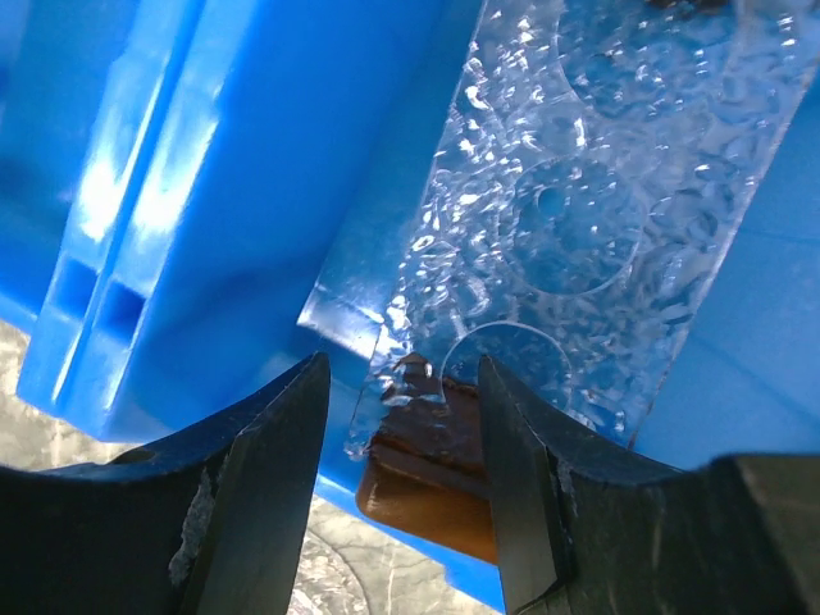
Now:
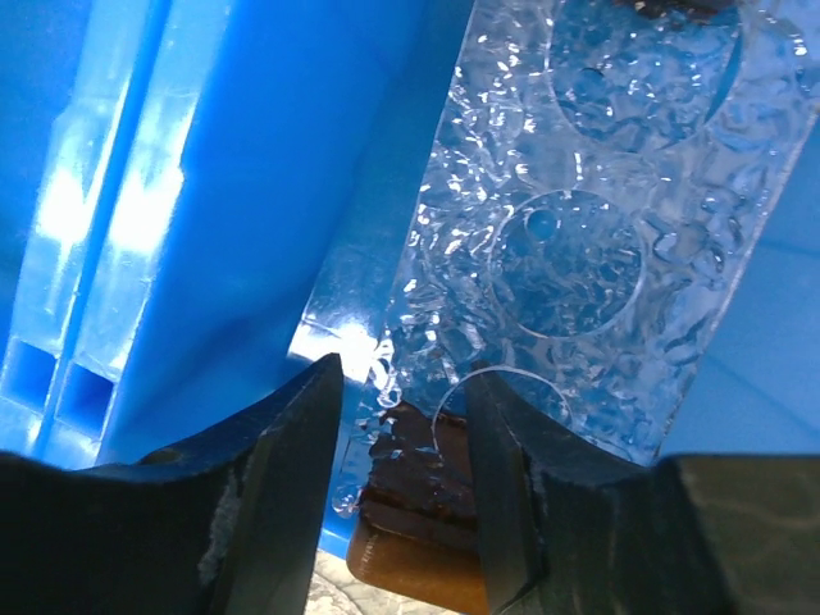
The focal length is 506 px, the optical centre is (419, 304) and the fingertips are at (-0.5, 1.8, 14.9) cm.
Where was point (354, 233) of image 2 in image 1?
[366, 209]
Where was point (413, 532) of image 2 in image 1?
[419, 473]
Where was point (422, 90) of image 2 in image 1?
[437, 76]
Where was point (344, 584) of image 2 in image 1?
[339, 546]
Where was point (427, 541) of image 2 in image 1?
[432, 482]
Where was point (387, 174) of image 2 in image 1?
[400, 154]
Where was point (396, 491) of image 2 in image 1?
[404, 438]
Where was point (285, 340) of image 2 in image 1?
[297, 303]
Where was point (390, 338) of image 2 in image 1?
[402, 294]
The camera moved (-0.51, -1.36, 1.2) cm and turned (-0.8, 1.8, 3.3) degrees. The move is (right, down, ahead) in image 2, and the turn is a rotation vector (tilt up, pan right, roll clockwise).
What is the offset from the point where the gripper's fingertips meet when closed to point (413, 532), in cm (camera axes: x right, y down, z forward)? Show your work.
In image 1: (419, 473)
Lens distortion: small
Corrected for the turn = (419, 473) rotated by (0.8, -1.8, -3.3) degrees = (413, 465)
Shift in y = 465 − 532 = -67 px
Pixels from centre = 465 − 304 = 161 px
Depth = (focal length × move down − pixels from centre × move ahead) ÷ shift = (506 × (-1.36) − 161 × 1.2) ÷ (-67) = (-688.16 − 193.2) ÷ (-67) = -881.36 ÷ (-67) = 13.2 cm
Right of the camera = (x − centre x) × depth ÷ focal length = (413 − 419) × 13.2 ÷ 506 = -0.2 cm
Down from the camera = (y − centre y) × depth ÷ focal length = (532 − 304) × 13.2 ÷ 506 = 5.9 cm
From the fingertips = (right, down, depth) − fingertips = (-0.2, 5.9, 13.2) − (-0.5, 1.8, 14.9) = (0.3, 4.1, -1.7) cm
Between the fingers? maybe
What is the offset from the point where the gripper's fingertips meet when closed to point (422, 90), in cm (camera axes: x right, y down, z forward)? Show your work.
In image 1: (437, 76)
Lens distortion: small
Corrected for the turn = (437, 76) rotated by (0.8, -1.8, -3.3) degrees = (408, 67)
Shift in y = 67 − 90 = -23 px
Pixels from centre = 67 − 304 = -237 px
Depth = (focal length × move down − pixels from centre × move ahead) ÷ shift = (506 × (-1.36) − (-237) × 1.2) ÷ (-23) = (-688.16 − (-284.4)) ÷ (-23) = -403.76 ÷ (-23) = 17.6 cm
Right of the camera = (x − centre x) × depth ÷ focal length = (422 − 419) × 17.6 ÷ 506 = 0.1 cm
Down from the camera = (y − centre y) × depth ÷ focal length = (90 − 304) × 17.6 ÷ 506 = -7.4 cm
From the fingertips = (right, down, depth) − fingertips = (0.1, -7.4, 17.6) − (-0.5, 1.8, 14.9) = (0.6, -9.2, 2.7) cm
Between the fingers? no
